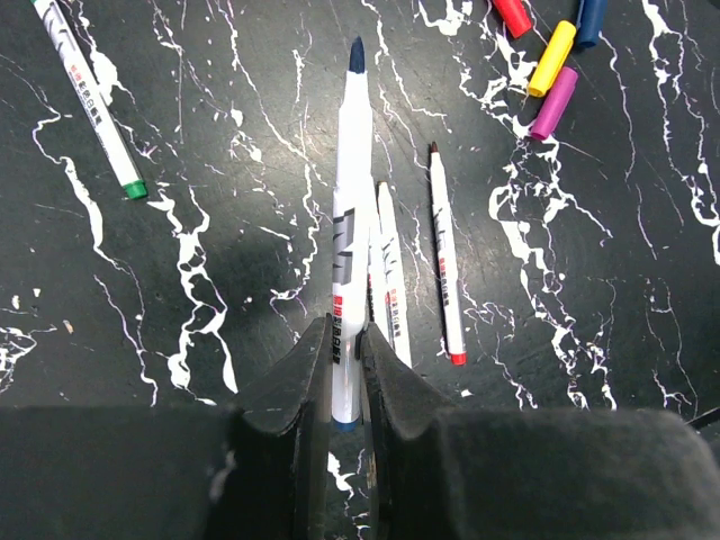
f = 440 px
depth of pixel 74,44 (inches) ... 8.4
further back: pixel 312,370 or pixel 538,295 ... pixel 538,295
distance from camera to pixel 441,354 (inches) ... 11.0
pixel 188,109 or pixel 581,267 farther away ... pixel 581,267
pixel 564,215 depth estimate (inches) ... 11.0
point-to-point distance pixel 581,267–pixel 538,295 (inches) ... 1.4
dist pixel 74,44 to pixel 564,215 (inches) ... 11.4
